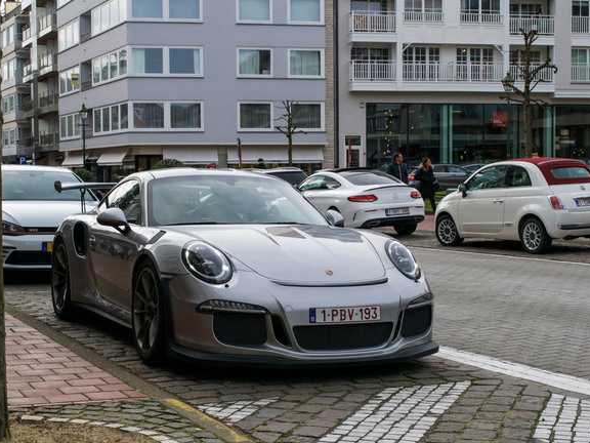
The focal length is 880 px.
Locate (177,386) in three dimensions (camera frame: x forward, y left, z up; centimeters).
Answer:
(544, 72, -101)

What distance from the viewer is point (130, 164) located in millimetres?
53942

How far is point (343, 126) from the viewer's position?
177 ft

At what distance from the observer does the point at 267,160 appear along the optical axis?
53662mm

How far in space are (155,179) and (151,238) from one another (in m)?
0.98

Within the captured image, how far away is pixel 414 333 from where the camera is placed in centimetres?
576

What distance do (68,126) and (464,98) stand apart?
28699 millimetres

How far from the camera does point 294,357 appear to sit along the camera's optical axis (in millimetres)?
5320

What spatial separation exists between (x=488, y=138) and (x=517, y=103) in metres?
2.76

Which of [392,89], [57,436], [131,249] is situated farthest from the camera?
[392,89]

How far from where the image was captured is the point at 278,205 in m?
7.00

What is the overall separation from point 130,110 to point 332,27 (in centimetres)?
1329

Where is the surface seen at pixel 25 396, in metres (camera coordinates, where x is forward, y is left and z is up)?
(5.00, 1.53, -0.99)

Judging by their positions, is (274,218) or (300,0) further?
(300,0)

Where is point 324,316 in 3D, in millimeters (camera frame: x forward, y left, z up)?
(5339, -177, -574)

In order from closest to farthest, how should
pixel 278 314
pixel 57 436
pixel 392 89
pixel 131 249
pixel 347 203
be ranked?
pixel 57 436, pixel 278 314, pixel 131 249, pixel 347 203, pixel 392 89

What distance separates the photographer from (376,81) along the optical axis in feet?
174

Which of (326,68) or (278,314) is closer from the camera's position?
(278,314)

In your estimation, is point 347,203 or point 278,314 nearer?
point 278,314

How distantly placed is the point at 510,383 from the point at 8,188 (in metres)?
8.93

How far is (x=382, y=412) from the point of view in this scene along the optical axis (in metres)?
4.74

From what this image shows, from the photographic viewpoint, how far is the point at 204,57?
52550 mm

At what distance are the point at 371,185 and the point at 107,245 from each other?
13.4 meters
